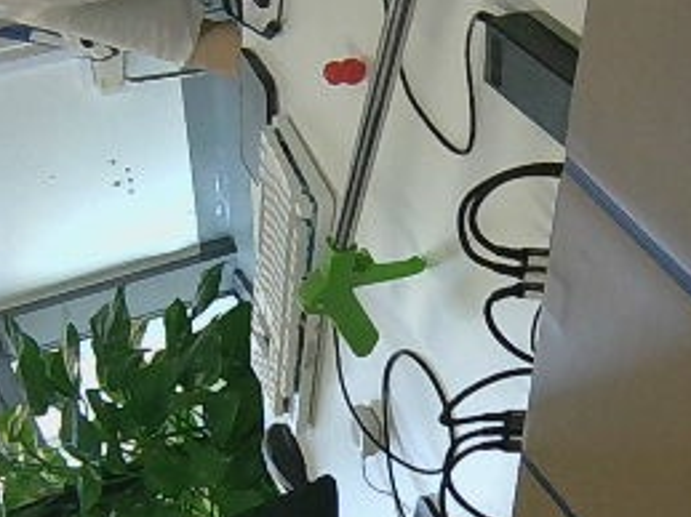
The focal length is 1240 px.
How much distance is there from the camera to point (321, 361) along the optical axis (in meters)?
1.423

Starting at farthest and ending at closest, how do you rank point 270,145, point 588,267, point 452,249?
1. point 270,145
2. point 452,249
3. point 588,267

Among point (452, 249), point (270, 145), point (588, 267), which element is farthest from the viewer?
point (270, 145)

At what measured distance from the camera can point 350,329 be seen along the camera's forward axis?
1.084 meters

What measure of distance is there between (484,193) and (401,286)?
371 millimetres

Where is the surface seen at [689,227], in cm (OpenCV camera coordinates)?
(16.6, -1.5, 59.5)

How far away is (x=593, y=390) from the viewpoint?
2.380 ft

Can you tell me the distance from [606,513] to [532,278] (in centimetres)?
16.7

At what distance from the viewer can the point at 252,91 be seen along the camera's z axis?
1.361m

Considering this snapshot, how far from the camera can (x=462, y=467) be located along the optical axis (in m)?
1.052

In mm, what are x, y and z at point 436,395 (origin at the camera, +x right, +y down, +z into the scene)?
(83, 126, 1130)

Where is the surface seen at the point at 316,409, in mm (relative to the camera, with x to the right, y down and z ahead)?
(-36, 182, 1494)

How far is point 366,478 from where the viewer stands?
1.372 meters

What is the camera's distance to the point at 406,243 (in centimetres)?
110.1

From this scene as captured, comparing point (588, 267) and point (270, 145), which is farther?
point (270, 145)

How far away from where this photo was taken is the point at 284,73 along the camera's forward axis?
1.263 m

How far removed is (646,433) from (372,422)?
647 millimetres

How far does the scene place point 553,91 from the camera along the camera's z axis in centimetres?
75.9

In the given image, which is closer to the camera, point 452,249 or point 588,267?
point 588,267

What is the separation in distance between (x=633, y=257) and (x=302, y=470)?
1023 millimetres

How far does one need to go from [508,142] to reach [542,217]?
0.078 metres

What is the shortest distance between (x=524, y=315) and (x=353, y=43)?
319 millimetres
